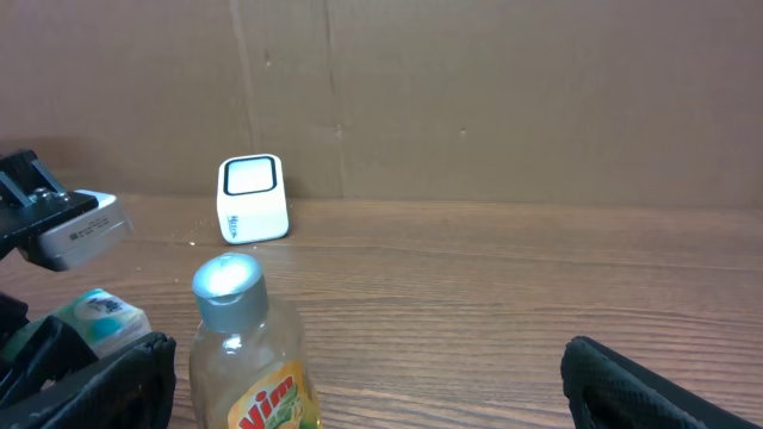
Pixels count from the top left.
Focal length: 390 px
(1) Suppose each object is pasted where the other one was. Is the pale green packet at <110, 322> now to the right or left of the bottle at <253, 391>?
Solution: right
(2) From the camera's view, which side of the bottle at <253, 391> should I push, left or right, to slide it toward the pale green packet at <110, 322>?
Solution: right
(3) Moving straight from the camera at a steady speed, which of the bottle at <253, 391> or the white barcode scanner at <253, 213> would be reached later?
Solution: the white barcode scanner
